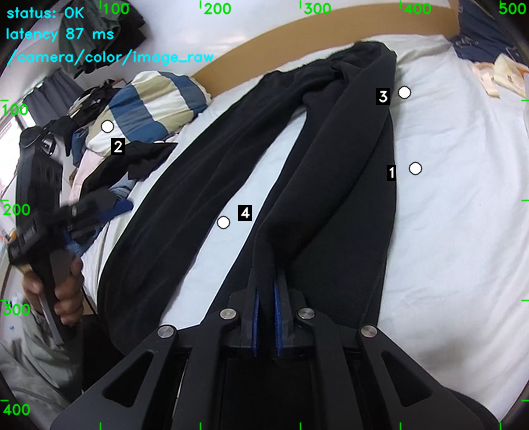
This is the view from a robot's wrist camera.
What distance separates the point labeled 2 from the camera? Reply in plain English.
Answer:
Estimated at 0.616 meters.
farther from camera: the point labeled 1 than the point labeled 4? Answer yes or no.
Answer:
No
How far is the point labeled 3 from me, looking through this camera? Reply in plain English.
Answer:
The depth is 0.199 meters.
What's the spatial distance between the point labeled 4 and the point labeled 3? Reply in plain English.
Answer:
They're about 0.307 meters apart.
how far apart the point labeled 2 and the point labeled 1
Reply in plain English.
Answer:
The distance is about 1.032 meters.
